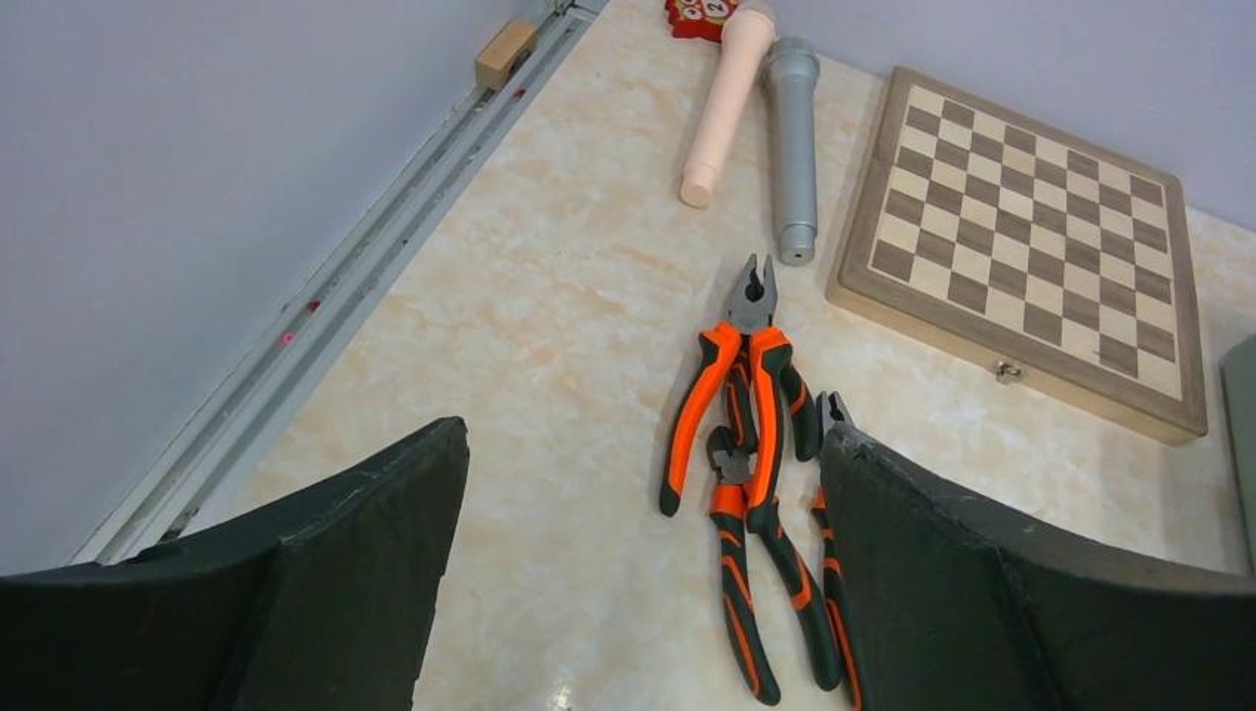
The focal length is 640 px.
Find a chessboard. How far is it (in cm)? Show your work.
Location: (1013, 252)
Endpoints: (860, 187), (1197, 323)
Apparent size = sqrt((1197 - 860)^2 + (323 - 187)^2) = 363 px
True size ≈ 29.2 cm
Depth = focal length * true size / apparent size = 640 * 29.2 / 363 = 51.5 cm
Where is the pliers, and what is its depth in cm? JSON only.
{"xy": [744, 336], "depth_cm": 42.5}
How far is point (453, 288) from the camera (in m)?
0.439
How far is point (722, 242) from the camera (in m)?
0.499
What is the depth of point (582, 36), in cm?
60.1
